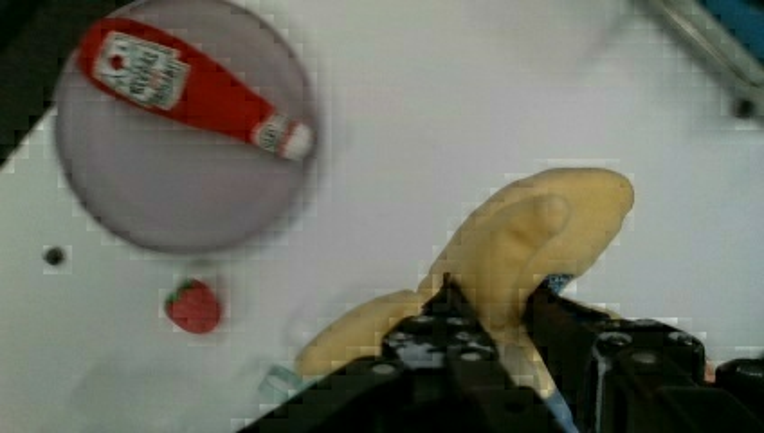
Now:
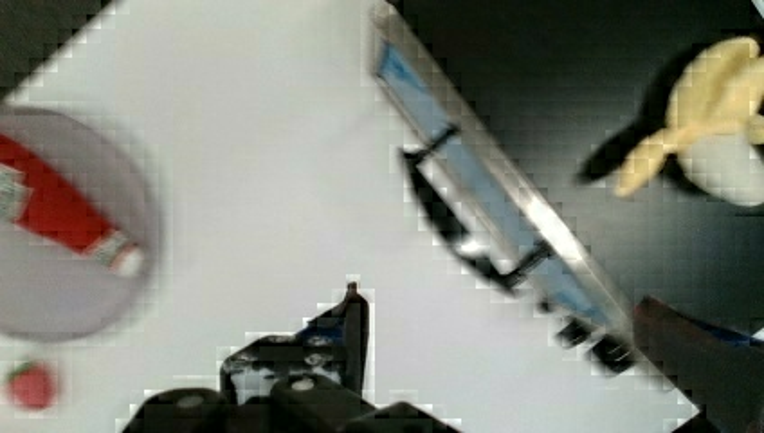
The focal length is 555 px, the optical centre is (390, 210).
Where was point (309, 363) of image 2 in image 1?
on the gripper
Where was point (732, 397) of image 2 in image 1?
on the gripper
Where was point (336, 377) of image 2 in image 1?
on the gripper
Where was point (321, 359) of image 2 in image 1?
on the gripper
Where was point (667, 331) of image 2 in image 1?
on the gripper
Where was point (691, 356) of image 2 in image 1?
on the gripper
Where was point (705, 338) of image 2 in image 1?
on the gripper
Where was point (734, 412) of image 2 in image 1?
on the gripper
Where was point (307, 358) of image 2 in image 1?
on the gripper
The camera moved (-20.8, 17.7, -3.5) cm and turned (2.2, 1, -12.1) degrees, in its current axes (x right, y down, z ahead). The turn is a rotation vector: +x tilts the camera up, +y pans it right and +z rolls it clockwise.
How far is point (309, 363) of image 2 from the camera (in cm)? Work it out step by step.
Match in image 1: it moves with the camera, so can't triangulate
Depth ≈ 11.3 cm
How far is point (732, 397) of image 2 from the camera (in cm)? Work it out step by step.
Match in image 1: it moves with the camera, so can't triangulate
Depth ≈ 12.4 cm
